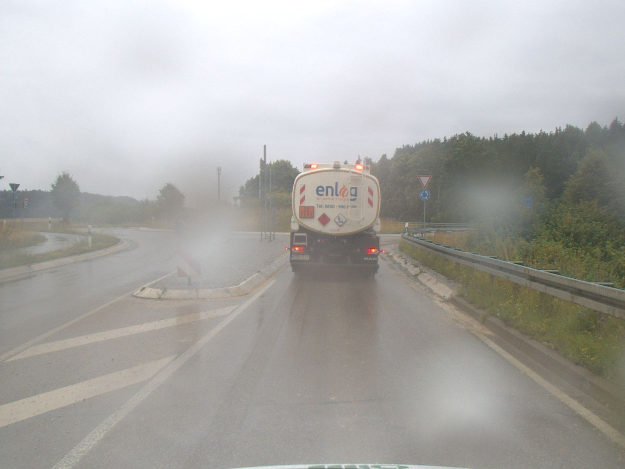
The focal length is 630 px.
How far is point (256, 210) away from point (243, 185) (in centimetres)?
60

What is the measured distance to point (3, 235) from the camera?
27.7 metres

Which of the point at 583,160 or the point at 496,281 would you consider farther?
the point at 583,160

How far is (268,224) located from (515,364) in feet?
25.1

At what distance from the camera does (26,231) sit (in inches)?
1359

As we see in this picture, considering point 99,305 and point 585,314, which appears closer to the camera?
point 585,314

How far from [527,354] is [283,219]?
32.2 ft

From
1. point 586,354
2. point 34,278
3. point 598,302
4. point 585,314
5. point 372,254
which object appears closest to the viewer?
point 586,354

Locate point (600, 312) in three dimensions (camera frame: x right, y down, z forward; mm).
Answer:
(3463, 896, 7518)

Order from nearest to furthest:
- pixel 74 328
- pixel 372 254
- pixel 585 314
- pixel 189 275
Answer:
1. pixel 585 314
2. pixel 74 328
3. pixel 189 275
4. pixel 372 254

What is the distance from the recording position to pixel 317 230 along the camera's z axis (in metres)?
16.9

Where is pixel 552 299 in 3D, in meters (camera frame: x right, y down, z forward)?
(3.66, 0.95, 9.55)

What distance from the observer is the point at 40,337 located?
8726mm

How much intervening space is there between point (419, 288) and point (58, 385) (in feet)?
37.5

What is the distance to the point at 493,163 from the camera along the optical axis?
77929 millimetres

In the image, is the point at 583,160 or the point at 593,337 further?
the point at 583,160

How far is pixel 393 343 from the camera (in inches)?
655

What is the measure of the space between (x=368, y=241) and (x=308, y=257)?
1636 mm

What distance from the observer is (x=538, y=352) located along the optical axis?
7624 millimetres

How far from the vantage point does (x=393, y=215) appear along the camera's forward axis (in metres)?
16.9

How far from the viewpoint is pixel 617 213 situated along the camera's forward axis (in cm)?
4071

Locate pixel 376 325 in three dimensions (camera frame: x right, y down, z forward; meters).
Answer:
(1.69, 2.28, 16.65)

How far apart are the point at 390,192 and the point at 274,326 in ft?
14.9
